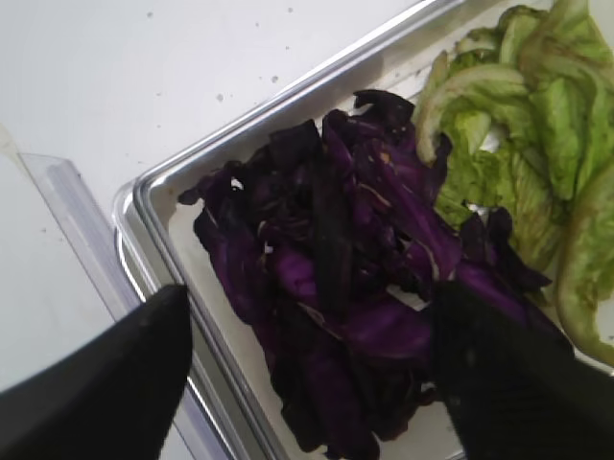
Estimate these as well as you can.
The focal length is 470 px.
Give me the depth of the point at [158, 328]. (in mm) 93 mm from the camera.
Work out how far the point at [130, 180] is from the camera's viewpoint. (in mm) Maybe 217 mm.
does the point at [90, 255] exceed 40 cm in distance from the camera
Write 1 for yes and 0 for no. 0
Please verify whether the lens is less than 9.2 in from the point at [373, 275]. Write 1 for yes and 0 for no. 1
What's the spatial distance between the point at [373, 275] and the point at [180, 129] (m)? About 0.109 m, straight-line.
